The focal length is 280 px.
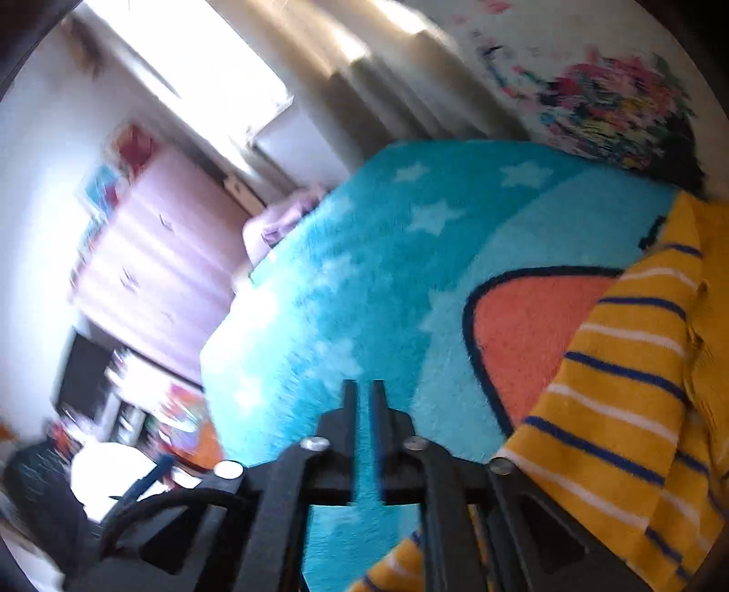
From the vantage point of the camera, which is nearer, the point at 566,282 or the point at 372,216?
the point at 566,282

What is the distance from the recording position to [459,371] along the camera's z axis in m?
0.16

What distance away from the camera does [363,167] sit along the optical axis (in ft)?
1.35

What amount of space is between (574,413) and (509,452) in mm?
35

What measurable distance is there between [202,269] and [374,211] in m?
1.51

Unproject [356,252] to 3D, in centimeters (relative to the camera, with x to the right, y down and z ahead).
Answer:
(-0.3, -6.4, 28.9)

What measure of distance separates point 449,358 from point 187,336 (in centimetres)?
179.0

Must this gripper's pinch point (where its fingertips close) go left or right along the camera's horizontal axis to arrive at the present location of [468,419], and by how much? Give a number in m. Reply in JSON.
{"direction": "right", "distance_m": 0.061}

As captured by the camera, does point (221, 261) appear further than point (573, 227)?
Yes

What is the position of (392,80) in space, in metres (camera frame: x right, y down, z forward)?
(0.048, -0.352, 0.313)

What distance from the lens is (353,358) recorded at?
0.709 ft

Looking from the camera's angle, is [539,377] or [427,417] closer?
[539,377]

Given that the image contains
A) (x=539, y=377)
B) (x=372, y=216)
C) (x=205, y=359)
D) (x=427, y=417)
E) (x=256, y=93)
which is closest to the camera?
(x=539, y=377)

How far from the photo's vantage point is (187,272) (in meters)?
1.42

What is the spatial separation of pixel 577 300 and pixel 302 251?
0.31 meters

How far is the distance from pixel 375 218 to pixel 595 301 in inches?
9.45

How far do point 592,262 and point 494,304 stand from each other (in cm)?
8.1

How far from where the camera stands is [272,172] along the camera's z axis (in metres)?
1.09

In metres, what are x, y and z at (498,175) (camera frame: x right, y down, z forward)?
(0.140, -0.140, 0.234)

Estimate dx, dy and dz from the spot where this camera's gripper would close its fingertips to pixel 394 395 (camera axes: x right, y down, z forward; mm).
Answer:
(22, 18, 51)

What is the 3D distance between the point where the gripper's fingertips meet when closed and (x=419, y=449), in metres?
0.06

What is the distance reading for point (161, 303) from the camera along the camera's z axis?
53.93 inches

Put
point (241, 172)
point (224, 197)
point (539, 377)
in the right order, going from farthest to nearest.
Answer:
point (224, 197), point (241, 172), point (539, 377)

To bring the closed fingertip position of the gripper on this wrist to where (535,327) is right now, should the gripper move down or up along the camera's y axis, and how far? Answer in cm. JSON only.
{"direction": "up", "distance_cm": 2.8}

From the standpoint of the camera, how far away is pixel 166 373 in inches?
57.95

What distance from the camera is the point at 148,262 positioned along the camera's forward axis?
1239mm

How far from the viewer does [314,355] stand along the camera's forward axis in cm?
24.3
